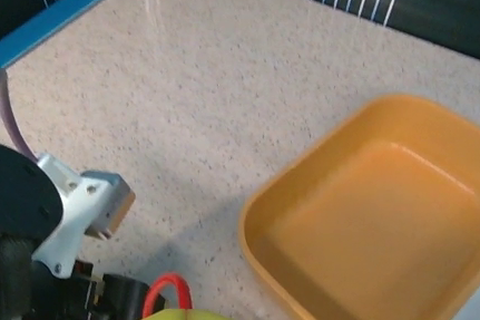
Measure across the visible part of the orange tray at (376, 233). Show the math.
Physical span: about 16.3 cm
Opposite edges: (316, 145), (469, 293)
Span in the image = sqrt((469 - 316)^2 + (293 - 145)^2) = 213 px
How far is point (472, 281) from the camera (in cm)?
30.9
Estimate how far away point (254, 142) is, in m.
0.483
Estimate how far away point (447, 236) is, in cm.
39.6
